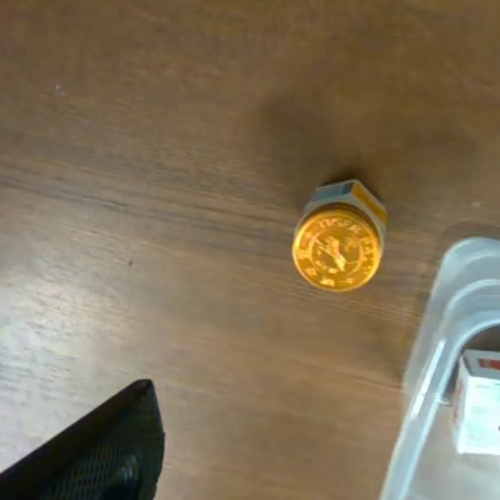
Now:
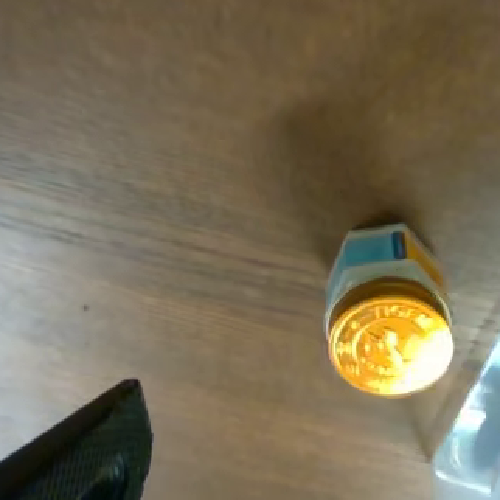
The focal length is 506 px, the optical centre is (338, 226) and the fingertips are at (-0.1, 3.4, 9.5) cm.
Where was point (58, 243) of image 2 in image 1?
[110, 211]
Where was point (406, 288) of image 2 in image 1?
[344, 207]
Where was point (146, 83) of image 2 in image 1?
[170, 89]
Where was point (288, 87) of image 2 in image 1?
[265, 84]
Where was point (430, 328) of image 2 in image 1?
[362, 235]
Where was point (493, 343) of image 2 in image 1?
[435, 275]
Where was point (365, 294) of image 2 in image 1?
[316, 212]
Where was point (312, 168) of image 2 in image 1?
[288, 142]
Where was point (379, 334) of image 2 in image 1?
[327, 241]
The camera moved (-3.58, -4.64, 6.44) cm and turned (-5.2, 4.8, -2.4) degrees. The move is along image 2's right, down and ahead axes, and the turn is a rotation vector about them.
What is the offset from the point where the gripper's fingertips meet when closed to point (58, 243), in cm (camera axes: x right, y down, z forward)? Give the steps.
Match in image 1: (110, 211)
Lens distortion: small
Without the rotation = (110, 211) rotated by (5.2, -4.8, 2.4) degrees = (57, 152)
Disparity in y = 152 − 243 = -91 px
Pixels from centre = 152 − 226 = -74 px
Depth = (focal length × move down − pixels from centre × move ahead) ÷ disparity = (506 × (-4.64) − (-74) × 6.44) ÷ (-91) = (-2347.84 − (-476.56)) ÷ (-91) = -1871.28 ÷ (-91) = 20.6 cm
Right of the camera = (x − centre x) × depth ÷ focal length = (58 − 338) × 20.6 ÷ 506 = -11.4 cm
Down from the camera = (y − centre y) × depth ÷ focal length = (243 − 226) × 20.6 ÷ 506 = 0.7 cm
Offset = (right, down, depth) − fingertips = (-11.4, 0.7, 20.6) − (-0.1, 3.4, 9.5) = (-11.3, -2.7, 11.1) cm
Between the fingers? no
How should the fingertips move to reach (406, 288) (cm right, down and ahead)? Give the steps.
Match in image 1: (344, 207)
Lens distortion: small
Without the rotation = (344, 207) rotated by (5.2, -4.8, 2.4) degrees = (303, 160)
Disparity in y = 160 − 288 = -128 px
Pixels from centre = 160 − 226 = -66 px
Depth = (focal length × move down − pixels from centre × move ahead) ÷ disparity = (506 × (-4.64) − (-66) × 6.44) ÷ (-128) = (-2347.84 − (-425.04)) ÷ (-128) = -1922.8 ÷ (-128) = 15.0 cm
Right of the camera = (x − centre x) × depth ÷ focal length = (406 − 338) × 15.0 ÷ 506 = 2.0 cm
Down from the camera = (y − centre y) × depth ÷ focal length = (288 − 226) × 15.0 ÷ 506 = 1.8 cm
Offset = (right, down, depth) − fingertips = (2.0, 1.8, 15.0) − (-0.1, 3.4, 9.5) = (2.1, -1.6, 5.5) cm
Between the fingers? no
